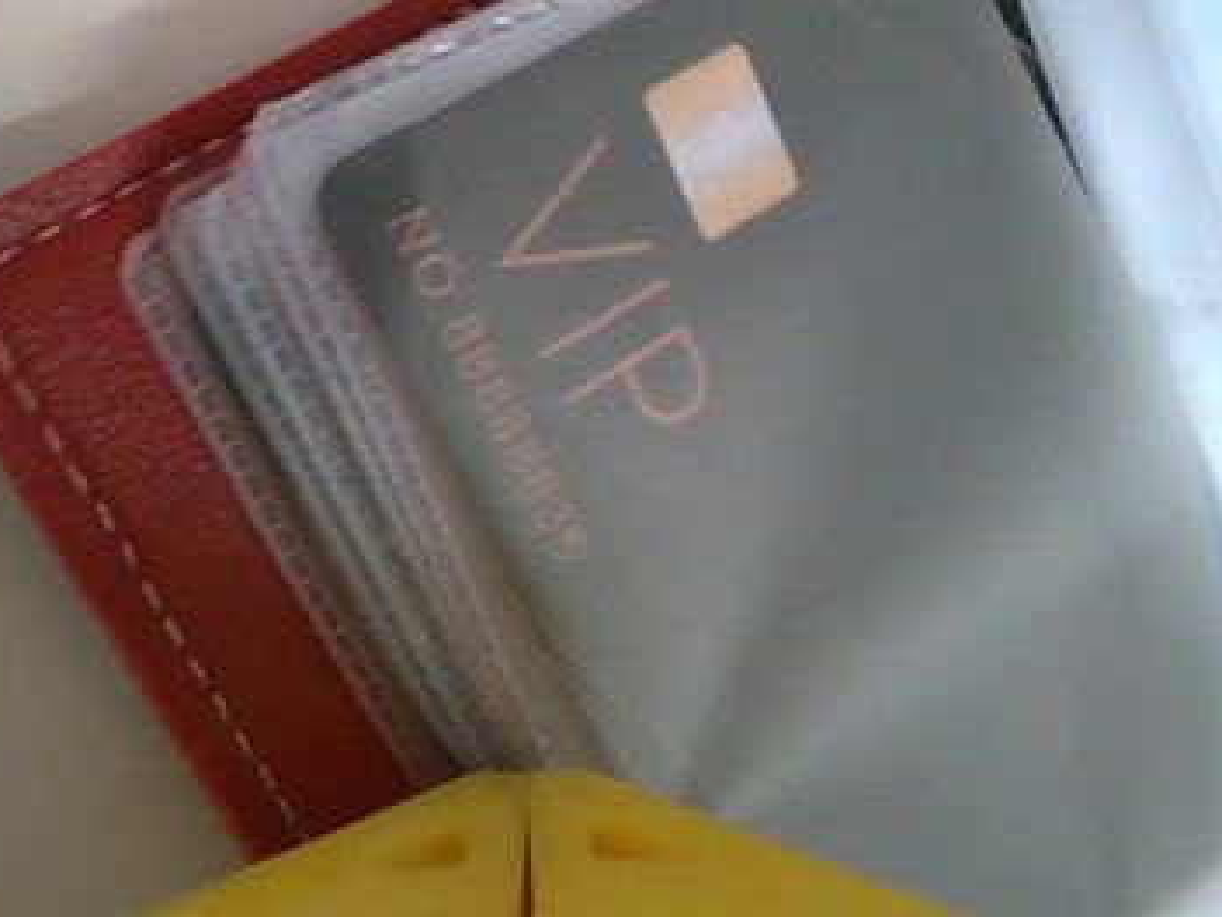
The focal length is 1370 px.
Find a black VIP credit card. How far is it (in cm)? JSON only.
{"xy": [723, 290], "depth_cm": 9.0}
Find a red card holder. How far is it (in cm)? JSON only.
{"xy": [36, 335], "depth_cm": 8.7}
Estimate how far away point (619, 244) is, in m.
0.087
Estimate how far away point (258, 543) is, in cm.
8.9
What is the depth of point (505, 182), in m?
0.085
